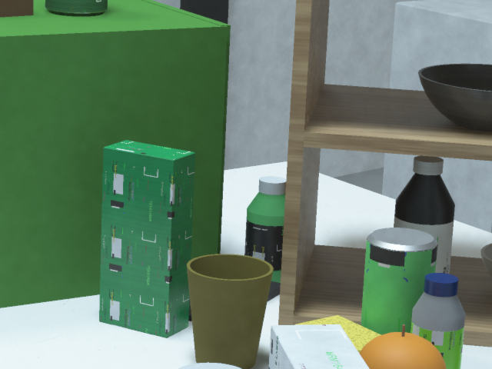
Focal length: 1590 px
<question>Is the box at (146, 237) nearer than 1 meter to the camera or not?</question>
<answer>No</answer>
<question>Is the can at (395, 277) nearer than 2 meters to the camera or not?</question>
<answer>Yes</answer>
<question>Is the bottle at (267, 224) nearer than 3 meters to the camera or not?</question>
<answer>Yes</answer>
